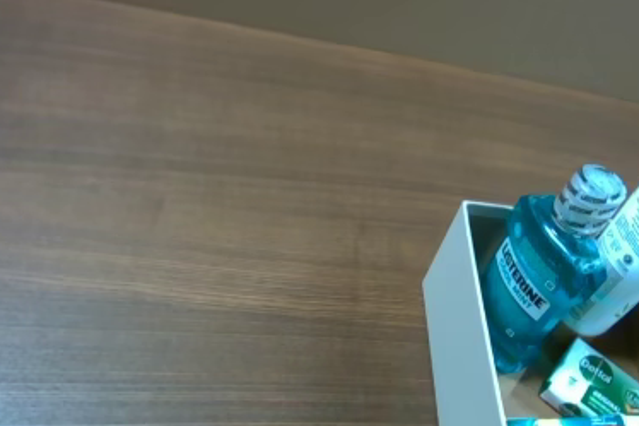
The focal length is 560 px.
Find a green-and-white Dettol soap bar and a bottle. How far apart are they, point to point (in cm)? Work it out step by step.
Green-and-white Dettol soap bar: pixel (590, 389), depth ≈ 40.5 cm
Bottle: pixel (545, 272), depth ≈ 34.6 cm
Gap in the image plane ≈ 9.8 cm
Depth gap = 40.5 - 34.6 = 5.9 cm
Distance = √(gap in the image plane² + depth gap²) = √(9.8² + 5.9²) = 11.4 cm
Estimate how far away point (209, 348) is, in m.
0.39
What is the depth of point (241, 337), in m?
0.40
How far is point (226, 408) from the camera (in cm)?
36.5
